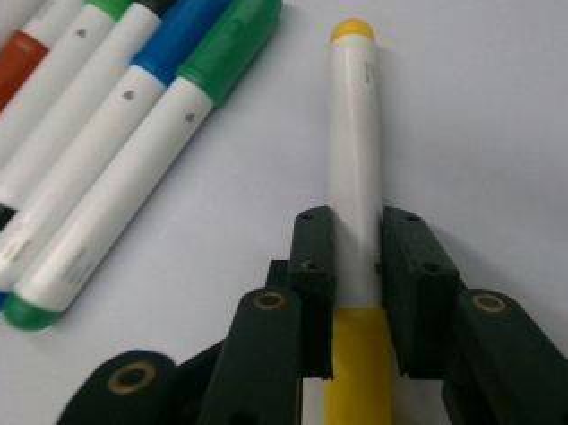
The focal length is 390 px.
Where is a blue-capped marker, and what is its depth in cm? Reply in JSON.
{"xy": [138, 88], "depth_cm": 13.0}
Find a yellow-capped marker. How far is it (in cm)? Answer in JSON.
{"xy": [357, 391], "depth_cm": 8.1}
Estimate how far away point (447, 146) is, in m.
0.12
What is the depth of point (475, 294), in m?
0.07
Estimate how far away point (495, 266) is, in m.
0.11
